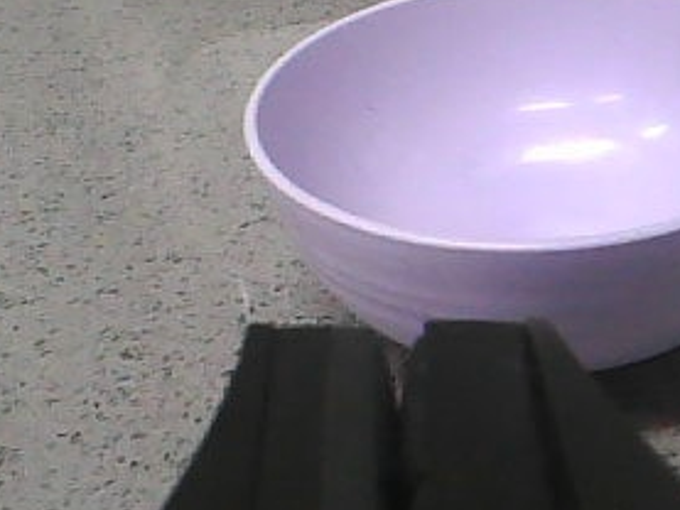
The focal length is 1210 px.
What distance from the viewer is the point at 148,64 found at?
0.450 metres

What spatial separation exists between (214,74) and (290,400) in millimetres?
348

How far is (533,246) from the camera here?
8.65 inches

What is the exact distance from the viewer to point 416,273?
0.764 feet

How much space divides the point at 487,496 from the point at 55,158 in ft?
1.082

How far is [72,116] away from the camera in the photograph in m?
0.423

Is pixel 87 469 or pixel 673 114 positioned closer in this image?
pixel 87 469

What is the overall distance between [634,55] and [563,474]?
248 mm

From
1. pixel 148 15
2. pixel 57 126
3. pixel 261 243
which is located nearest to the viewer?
pixel 261 243

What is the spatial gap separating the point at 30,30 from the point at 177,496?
0.434 meters

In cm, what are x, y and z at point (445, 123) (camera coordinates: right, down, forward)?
(2.9, -3.5, 32.6)

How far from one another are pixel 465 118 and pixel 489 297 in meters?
0.108

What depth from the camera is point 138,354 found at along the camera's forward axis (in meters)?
0.304

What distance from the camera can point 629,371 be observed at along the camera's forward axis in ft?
0.897

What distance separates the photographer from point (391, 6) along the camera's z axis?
32.3 cm

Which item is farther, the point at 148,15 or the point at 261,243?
the point at 148,15

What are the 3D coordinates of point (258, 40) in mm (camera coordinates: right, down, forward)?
(-30, -81, 456)

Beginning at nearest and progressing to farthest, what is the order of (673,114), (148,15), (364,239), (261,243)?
(364,239), (673,114), (261,243), (148,15)

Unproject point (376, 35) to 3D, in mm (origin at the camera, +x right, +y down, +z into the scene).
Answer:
(10, -58, 321)

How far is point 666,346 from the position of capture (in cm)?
25.1

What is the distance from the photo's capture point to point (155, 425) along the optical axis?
28.1 centimetres

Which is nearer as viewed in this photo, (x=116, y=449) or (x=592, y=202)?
(x=116, y=449)

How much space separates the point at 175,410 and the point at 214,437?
19.1 cm
